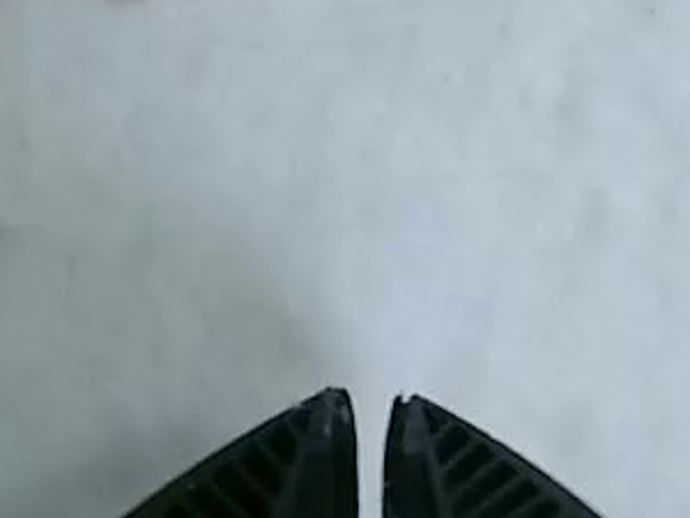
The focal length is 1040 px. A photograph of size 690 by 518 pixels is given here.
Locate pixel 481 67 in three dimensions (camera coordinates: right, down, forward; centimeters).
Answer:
(2.0, -2.8, 15.2)

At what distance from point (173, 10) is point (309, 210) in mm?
32

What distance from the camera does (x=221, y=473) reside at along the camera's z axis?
0.367 ft

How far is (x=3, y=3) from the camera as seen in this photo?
132 millimetres

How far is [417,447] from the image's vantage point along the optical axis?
4.55 inches

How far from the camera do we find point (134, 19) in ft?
0.449

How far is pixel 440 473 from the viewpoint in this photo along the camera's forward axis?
0.363ft

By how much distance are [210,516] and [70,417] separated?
1.48 inches

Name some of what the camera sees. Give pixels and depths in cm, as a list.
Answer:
- white table (684,70): 16.3 cm

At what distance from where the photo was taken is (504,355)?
153mm

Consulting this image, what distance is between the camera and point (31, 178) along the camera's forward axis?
5.26 inches

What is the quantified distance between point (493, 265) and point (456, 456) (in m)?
0.044

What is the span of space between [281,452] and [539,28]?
0.076 meters

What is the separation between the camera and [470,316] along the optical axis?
0.497 feet

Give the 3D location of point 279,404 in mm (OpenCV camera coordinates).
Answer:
(-9, 20, 143)
